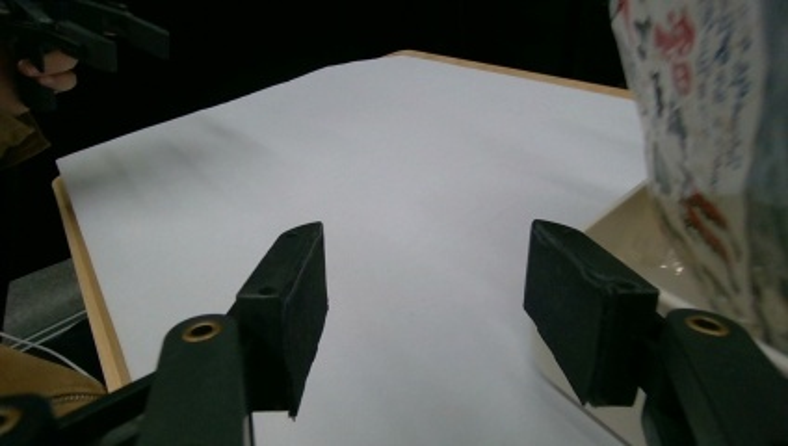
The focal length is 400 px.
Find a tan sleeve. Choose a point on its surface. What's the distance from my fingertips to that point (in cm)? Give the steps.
Where the fingertips would meet: pixel (425, 254), depth ≈ 11.2 cm
Tan sleeve: pixel (23, 142), depth ≈ 39.9 cm
Forward = object depth − fingertip depth = 39.9 − 11.2 = 28.7 cm
Right of the fingertips ≈ -37.7 cm
Down from the fingertips ≈ -9.0 cm
Straight-line distance = √(forward² + right² + down²) = √(28.7² + (-37.7)² + (-9.0)²) = 48.2 cm
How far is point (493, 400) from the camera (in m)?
0.189
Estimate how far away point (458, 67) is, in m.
0.576
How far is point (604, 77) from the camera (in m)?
1.782
